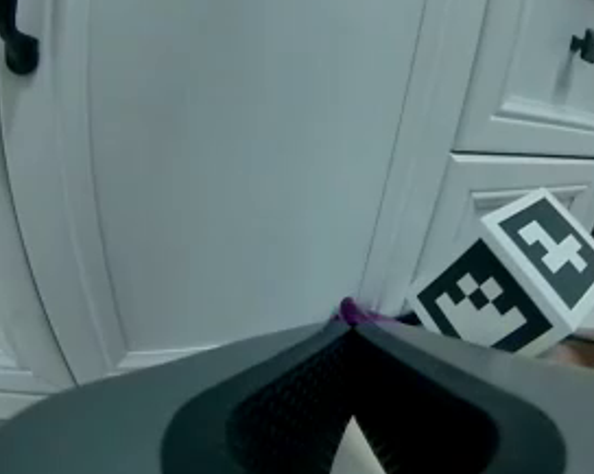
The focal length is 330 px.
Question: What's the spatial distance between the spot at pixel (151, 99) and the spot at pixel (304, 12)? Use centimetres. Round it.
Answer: Looks like 9 centimetres.

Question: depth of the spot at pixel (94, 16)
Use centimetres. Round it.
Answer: Looks like 13 centimetres.

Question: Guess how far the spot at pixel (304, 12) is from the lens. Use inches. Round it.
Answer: Around 6 inches.

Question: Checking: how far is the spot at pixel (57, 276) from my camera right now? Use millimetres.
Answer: Approximately 198 millimetres.

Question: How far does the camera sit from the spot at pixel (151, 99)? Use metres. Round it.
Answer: Around 0.16 metres.

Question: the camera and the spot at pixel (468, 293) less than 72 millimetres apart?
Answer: no

